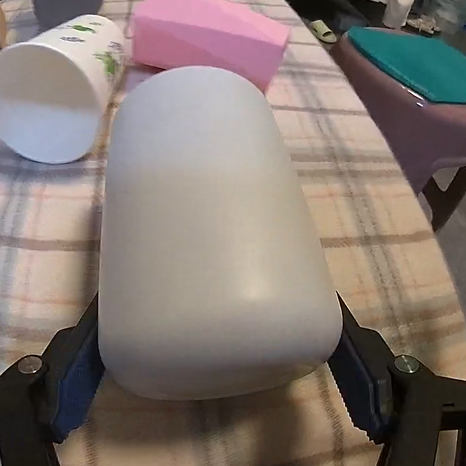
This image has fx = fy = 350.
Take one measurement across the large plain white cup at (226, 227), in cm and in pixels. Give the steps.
Real size ≈ 6.4 cm
Opposite edges: (99, 261), (308, 206)
Apparent size = sqrt((308 - 99)^2 + (261 - 206)^2) = 216 px
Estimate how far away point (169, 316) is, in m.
0.08
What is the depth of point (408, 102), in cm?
37.4
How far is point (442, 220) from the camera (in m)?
0.64
